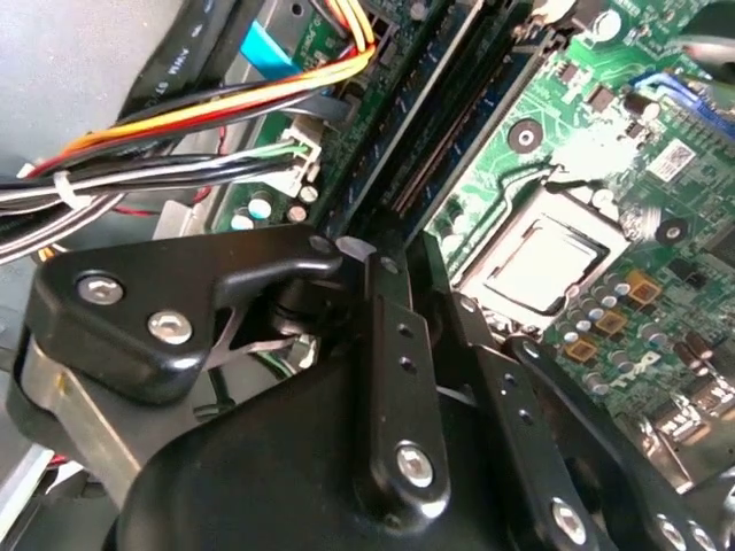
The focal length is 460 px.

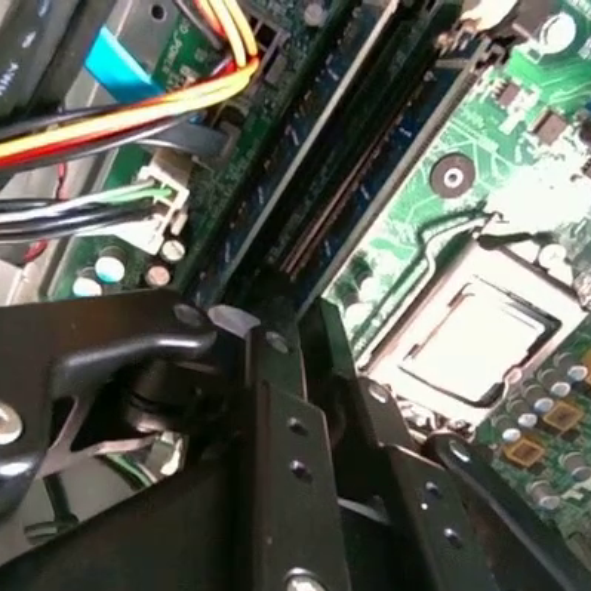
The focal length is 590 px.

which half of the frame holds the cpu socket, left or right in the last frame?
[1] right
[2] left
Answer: 1
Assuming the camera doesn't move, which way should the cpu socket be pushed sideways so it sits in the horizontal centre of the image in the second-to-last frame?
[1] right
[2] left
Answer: 2
